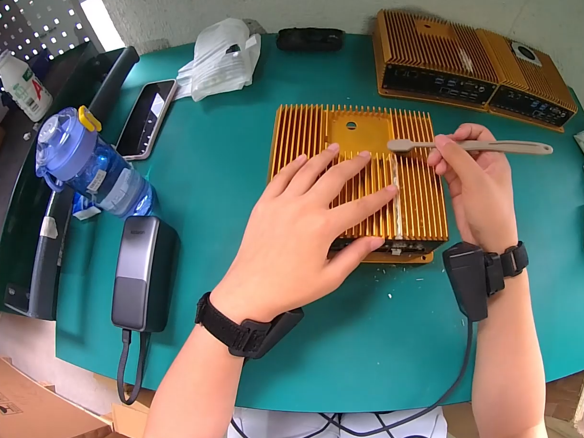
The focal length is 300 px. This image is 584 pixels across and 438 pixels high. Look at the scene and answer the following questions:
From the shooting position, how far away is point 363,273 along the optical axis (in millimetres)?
316

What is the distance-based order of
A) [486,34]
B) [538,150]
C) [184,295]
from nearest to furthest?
[538,150], [184,295], [486,34]

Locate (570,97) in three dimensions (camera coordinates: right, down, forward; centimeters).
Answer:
(46.9, -23.3, 30.6)

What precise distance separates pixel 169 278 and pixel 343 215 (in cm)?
22.8

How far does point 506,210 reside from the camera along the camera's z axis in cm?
21.2

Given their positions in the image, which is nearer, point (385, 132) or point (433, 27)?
point (385, 132)

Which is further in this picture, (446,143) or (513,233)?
(446,143)

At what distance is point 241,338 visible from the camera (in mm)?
217

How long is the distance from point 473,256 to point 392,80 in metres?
0.297

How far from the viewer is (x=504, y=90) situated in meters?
0.341

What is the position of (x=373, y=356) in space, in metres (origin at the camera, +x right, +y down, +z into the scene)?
(0.084, 0.147, 0.281)

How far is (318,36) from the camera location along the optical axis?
1.433ft

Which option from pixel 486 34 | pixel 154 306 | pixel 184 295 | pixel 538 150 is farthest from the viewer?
pixel 486 34

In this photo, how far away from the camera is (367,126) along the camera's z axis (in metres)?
0.313

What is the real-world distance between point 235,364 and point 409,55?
1.435ft

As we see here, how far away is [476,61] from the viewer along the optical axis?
1.104 feet

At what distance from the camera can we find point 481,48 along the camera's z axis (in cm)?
35.0

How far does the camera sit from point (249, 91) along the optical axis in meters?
0.423

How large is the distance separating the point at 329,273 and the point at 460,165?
0.501 ft

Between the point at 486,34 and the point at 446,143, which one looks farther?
the point at 486,34

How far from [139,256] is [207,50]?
33.6 centimetres

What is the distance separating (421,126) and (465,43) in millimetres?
232

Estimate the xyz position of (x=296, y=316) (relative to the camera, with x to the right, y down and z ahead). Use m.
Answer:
(0.003, 0.095, 0.278)
